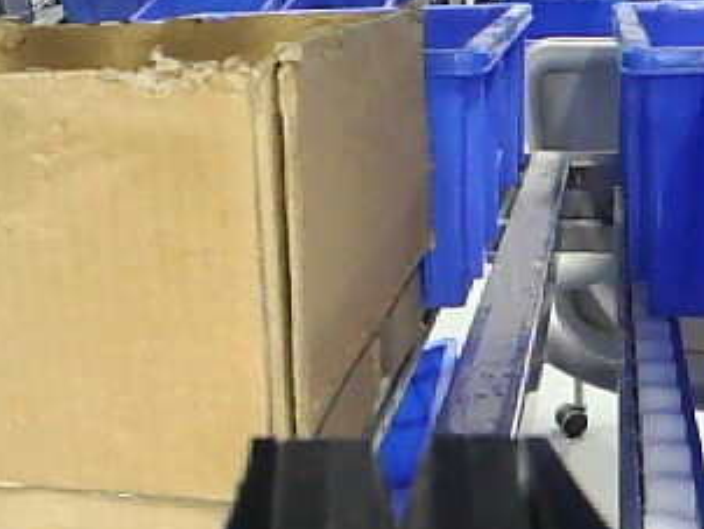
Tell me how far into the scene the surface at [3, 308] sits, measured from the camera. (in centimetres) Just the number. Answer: 42.4
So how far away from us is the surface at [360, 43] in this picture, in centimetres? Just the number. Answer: 50.3
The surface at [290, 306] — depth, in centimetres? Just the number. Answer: 41.7
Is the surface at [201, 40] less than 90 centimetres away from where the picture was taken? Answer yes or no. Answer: yes
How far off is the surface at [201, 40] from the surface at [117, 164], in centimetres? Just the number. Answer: 29.8
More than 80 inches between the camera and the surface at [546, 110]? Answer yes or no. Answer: no
